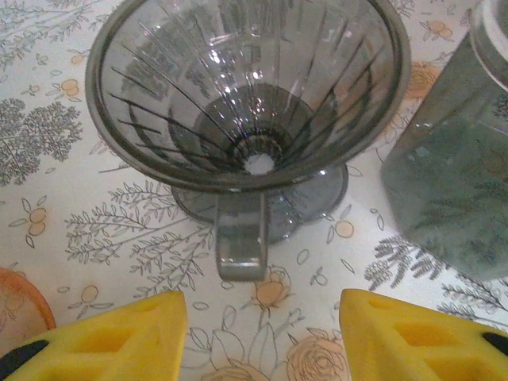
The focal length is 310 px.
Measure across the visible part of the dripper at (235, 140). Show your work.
Actual span ~ 7.6 cm
Edges: (105, 140), (372, 140)
Span in pixels = 372 - 105 = 267 px
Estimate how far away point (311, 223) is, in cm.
16.0
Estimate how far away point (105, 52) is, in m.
0.107
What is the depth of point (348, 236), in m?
0.156
